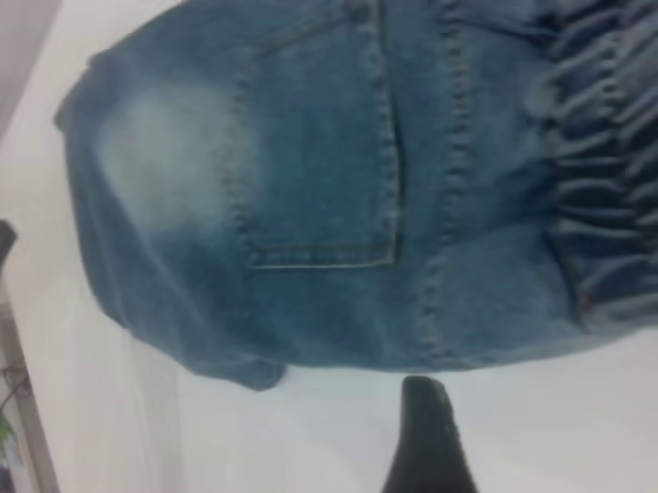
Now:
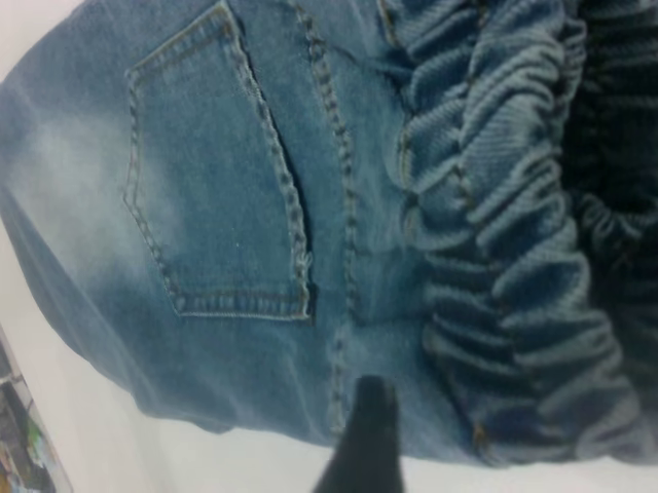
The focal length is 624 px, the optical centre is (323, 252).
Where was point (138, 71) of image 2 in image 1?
[258, 48]
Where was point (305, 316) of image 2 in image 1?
[390, 260]
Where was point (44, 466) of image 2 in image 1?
[8, 466]
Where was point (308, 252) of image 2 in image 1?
[400, 206]
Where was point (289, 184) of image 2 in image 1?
[390, 147]
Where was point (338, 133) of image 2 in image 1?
[458, 97]
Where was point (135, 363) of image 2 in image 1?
[192, 314]
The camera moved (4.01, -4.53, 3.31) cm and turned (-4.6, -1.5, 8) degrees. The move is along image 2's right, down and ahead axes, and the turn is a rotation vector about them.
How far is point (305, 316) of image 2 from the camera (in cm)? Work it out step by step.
Match in image 1: (390, 260)
Lens distortion: small
Without the rotation = (390, 260) rotated by (4.6, 1.5, -8) degrees = (404, 199)
Shift in y = 199 - 316 = -117 px
Pixels from centre = 199 - 252 = -53 px
Depth = (focal length · move down - pixels from centre · move ahead) / shift = (624 · (-4.53) - (-53) · 3.31) / (-117) = (-2826.72 - (-175.43)) / (-117) = -2651.29 / (-117) = 22.7 cm
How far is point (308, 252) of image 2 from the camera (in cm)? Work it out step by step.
Match in image 1: (400, 206)
Lens distortion: small
Without the rotation = (400, 206) rotated by (4.6, 1.5, -8) degrees = (407, 144)
Shift in y = 144 - 252 = -108 px
Pixels from centre = 144 - 252 = -108 px
Depth = (focal length · move down - pixels from centre · move ahead) / shift = (624 · (-4.53) - (-108) · 3.31) / (-108) = (-2826.72 - (-357.48)) / (-108) = -2469.24 / (-108) = 22.9 cm
